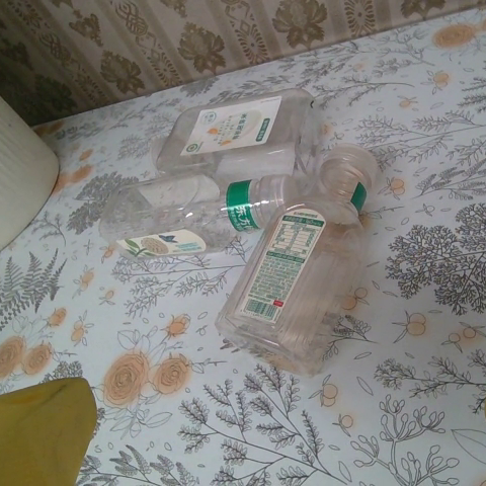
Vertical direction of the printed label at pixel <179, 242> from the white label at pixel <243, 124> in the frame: down
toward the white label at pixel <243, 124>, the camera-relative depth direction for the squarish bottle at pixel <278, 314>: farther
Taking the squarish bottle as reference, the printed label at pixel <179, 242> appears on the left side in the photo.
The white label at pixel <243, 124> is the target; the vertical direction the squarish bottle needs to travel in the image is up.
